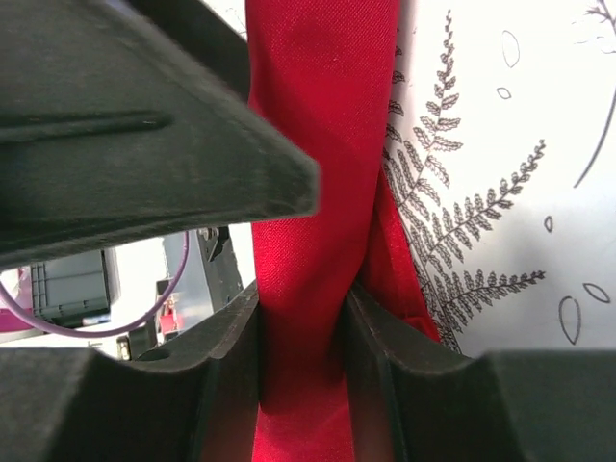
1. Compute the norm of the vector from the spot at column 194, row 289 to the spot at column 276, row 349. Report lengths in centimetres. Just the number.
40.2
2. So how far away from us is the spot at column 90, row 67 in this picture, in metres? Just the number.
0.065
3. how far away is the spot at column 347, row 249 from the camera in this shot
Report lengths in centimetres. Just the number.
11.4
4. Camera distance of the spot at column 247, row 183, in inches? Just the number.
3.1
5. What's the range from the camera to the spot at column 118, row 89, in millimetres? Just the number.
67
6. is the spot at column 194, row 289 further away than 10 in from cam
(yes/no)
yes
